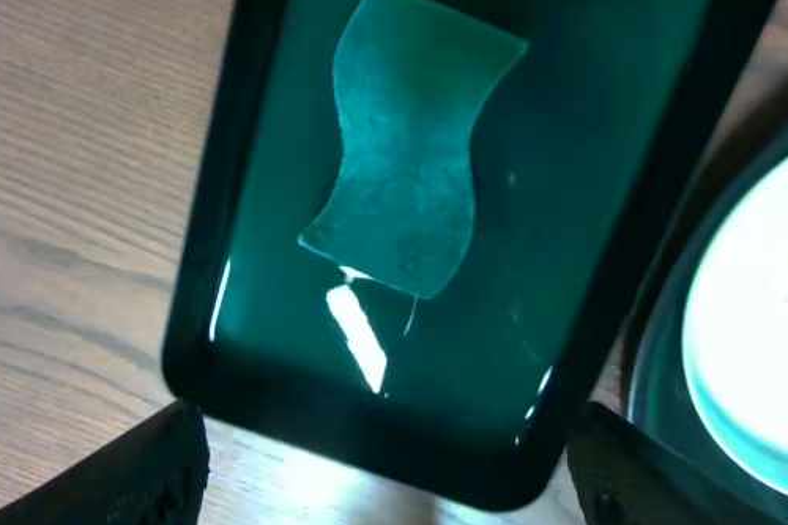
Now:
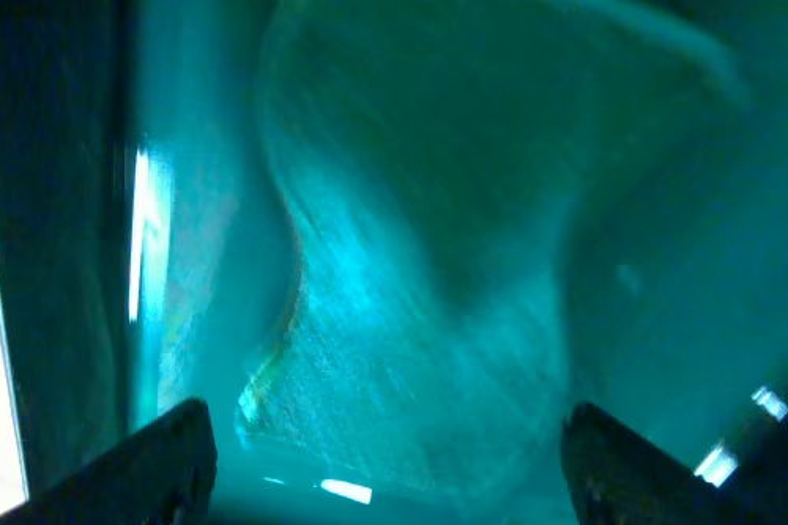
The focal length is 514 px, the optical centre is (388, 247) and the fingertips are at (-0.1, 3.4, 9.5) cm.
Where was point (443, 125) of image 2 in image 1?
[410, 70]
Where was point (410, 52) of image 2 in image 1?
[397, 38]
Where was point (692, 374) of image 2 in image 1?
[552, 242]
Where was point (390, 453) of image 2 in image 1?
[380, 253]
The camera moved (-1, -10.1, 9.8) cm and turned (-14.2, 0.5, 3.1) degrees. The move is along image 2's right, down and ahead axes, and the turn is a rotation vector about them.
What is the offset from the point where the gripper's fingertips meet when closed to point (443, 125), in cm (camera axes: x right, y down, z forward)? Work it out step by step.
In image 1: (410, 70)
Lens distortion: small
Without the rotation = (410, 70) rotated by (14.2, -0.5, -3.1) degrees = (393, -90)
Disparity in y = -90 − 125 = -215 px
Pixels from centre = -90 − 247 = -337 px
Depth = (focal length × move down − pixels from centre × move ahead) / disparity = (514 × (-10.1) − (-337) × 9.8) / (-215) = (-5191.4 − (-3302.6)) / (-215) = -1888.8 / (-215) = 8.8 cm
Right of the camera = (x − centre x) × depth / focal length = (443 − 388) × 8.8 / 514 = 0.9 cm
Down from the camera = (y − centre y) × depth / focal length = (125 − 247) × 8.8 / 514 = -2.1 cm
Offset = (right, down, depth) − fingertips = (0.9, -2.1, 8.8) − (-0.1, 3.4, 9.5) = (1.0, -5.5, -0.7) cm
Between the fingers? no
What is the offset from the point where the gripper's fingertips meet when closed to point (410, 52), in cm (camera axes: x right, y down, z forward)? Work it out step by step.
In image 1: (397, 38)
Lens distortion: small
Without the rotation = (397, 38) rotated by (14.2, -0.5, -3.1) degrees = (377, -131)
Disparity in y = -131 − 52 = -183 px
Pixels from centre = -131 − 247 = -378 px
Depth = (focal length × move down − pixels from centre × move ahead) / disparity = (514 × (-10.1) − (-378) × 9.8) / (-183) = (-5191.4 − (-3704.4)) / (-183) = -1487 / (-183) = 8.1 cm
Right of the camera = (x − centre x) × depth / focal length = (410 − 388) × 8.1 / 514 = 0.3 cm
Down from the camera = (y − centre y) × depth / focal length = (52 − 247) × 8.1 / 514 = -3.1 cm
Offset = (right, down, depth) − fingertips = (0.3, -3.1, 8.1) − (-0.1, 3.4, 9.5) = (0.4, -6.5, -1.4) cm
Between the fingers? no
